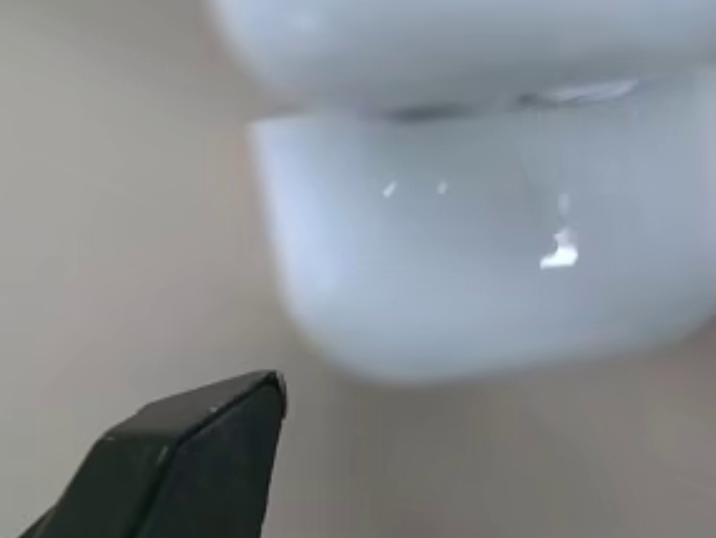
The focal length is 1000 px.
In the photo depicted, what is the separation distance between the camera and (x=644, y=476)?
10.9cm

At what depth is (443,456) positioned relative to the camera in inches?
4.22

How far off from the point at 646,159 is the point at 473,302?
21mm

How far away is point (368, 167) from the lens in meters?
0.091

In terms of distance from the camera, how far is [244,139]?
10.5cm

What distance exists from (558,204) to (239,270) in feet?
0.113

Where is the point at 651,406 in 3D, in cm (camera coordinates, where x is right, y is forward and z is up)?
(3.3, 10.8, -1.5)

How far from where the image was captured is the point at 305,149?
0.306 ft

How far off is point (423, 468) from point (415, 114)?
3.9 centimetres

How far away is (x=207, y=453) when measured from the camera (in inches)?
3.27

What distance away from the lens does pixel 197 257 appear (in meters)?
0.106

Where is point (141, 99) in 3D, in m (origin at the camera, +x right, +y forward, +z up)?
(-0.021, 0.104, 0.017)

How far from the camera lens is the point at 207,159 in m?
0.105

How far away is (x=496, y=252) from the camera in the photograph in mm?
92

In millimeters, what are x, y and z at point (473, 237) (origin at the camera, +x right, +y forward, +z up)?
(11, 92, 3)

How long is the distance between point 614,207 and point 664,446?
0.034 meters

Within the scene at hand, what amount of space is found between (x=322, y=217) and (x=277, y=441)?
27 millimetres

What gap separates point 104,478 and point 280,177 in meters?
0.034
